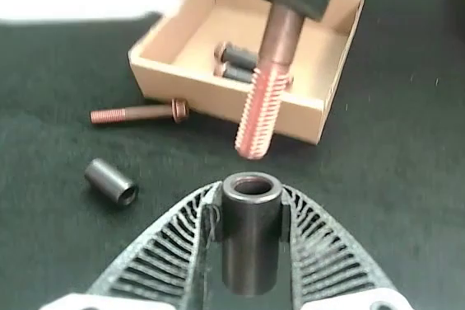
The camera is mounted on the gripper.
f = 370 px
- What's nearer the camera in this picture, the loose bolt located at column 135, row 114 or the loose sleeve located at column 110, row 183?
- the loose sleeve
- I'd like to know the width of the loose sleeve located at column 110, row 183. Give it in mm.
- about 19 millimetres
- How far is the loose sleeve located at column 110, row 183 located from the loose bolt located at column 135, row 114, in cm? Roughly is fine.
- about 7 centimetres
